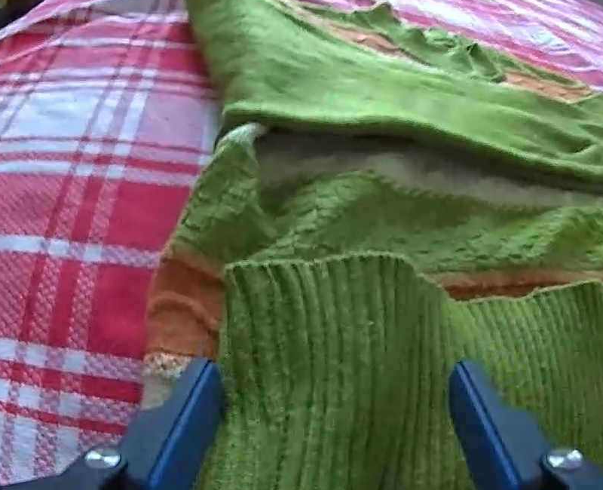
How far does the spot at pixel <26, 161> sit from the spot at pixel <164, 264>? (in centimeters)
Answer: 9.3
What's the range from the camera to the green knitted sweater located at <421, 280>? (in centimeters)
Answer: 13.4
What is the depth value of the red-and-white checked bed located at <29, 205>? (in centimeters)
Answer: 15.8
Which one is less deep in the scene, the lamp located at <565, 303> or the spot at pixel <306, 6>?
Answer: Lamp not found.
